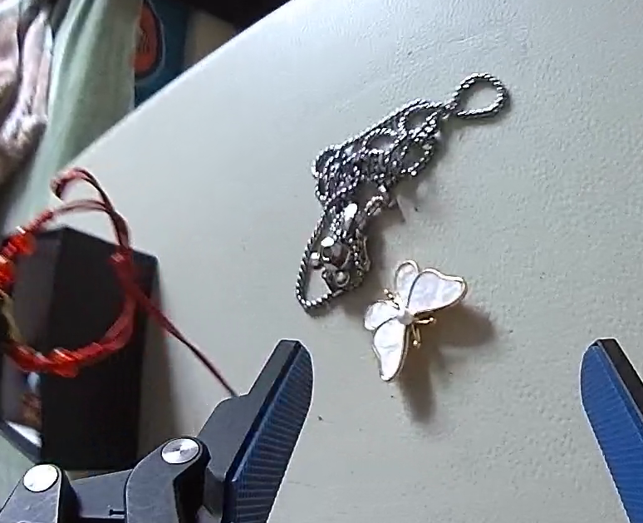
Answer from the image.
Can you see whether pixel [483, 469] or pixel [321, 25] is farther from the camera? pixel [321, 25]
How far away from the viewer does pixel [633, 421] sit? 7.5 centimetres
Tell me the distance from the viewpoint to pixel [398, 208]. 18.0 centimetres
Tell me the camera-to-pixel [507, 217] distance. 15.4 centimetres
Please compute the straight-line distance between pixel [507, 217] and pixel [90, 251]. 18.9 centimetres
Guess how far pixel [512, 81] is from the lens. 16.1 centimetres
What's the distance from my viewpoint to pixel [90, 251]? 23.2 centimetres
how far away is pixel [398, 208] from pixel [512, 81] 6.1 centimetres
